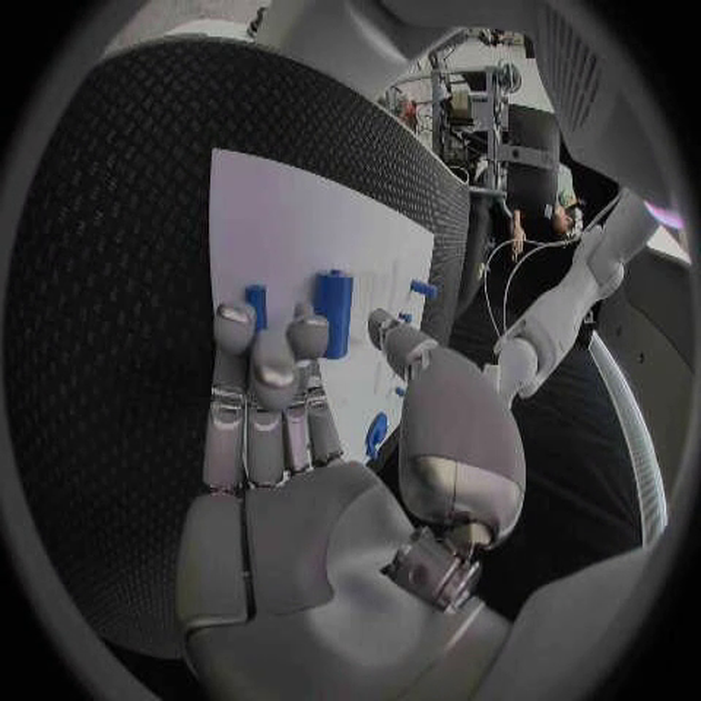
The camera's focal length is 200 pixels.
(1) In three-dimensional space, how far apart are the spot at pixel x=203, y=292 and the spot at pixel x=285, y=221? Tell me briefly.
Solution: 73 mm
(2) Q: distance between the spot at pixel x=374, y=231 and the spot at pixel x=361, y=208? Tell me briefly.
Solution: Approximately 32 mm.
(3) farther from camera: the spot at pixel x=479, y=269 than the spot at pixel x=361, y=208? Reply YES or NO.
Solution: YES
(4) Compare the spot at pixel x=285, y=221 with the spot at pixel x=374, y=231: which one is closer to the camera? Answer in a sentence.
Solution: Pretty sure it's the spot at pixel x=285, y=221.
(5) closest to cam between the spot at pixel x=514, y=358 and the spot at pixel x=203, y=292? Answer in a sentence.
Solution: The spot at pixel x=203, y=292 is in front.
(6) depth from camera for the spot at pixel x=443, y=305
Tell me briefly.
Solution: Depth: 526 mm.
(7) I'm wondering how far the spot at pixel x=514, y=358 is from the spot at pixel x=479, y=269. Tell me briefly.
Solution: About 1280 mm apart.
